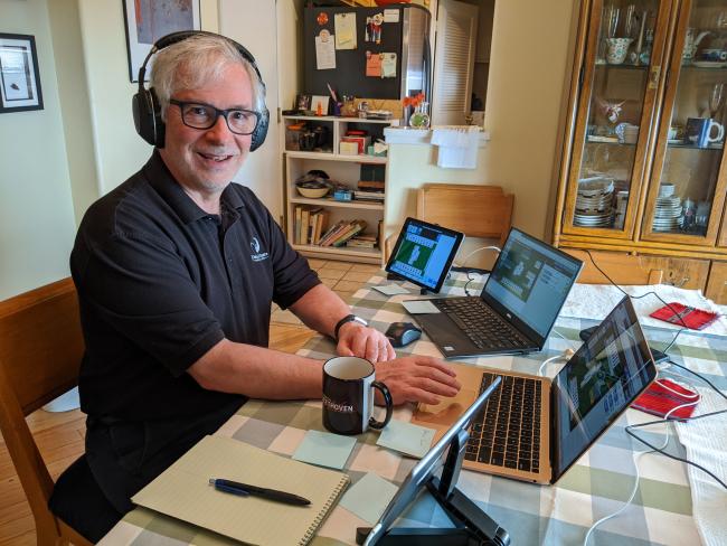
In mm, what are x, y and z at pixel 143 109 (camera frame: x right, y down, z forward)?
(-465, -347, 1149)

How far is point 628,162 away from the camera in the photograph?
263cm

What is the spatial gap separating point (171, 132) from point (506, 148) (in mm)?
2071

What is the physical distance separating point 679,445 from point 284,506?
26.8 inches

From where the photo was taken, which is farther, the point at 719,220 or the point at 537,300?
the point at 719,220

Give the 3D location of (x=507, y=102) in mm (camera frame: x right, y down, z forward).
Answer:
(739, -877, 2793)

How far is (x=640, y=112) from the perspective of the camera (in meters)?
2.56

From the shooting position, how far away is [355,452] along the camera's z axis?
34.1 inches

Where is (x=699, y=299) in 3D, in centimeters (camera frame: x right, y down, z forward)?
(99, 8, 160)

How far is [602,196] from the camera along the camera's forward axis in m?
2.71

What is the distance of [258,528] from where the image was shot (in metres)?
0.69

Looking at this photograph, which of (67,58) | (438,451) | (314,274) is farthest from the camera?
(67,58)

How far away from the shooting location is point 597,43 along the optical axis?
8.14 ft

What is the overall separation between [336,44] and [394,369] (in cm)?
357

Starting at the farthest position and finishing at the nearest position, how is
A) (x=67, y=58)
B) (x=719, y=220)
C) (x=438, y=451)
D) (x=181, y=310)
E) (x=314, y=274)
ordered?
(x=719, y=220)
(x=67, y=58)
(x=314, y=274)
(x=181, y=310)
(x=438, y=451)

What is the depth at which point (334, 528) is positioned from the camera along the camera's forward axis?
710 millimetres

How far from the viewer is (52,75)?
2117 mm

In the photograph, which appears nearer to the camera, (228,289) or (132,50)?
(228,289)

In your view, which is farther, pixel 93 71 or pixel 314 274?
pixel 93 71

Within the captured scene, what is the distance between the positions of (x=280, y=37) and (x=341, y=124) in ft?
2.44

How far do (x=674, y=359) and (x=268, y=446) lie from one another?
950mm

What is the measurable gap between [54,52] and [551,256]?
201cm

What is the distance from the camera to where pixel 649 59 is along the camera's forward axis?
246 centimetres
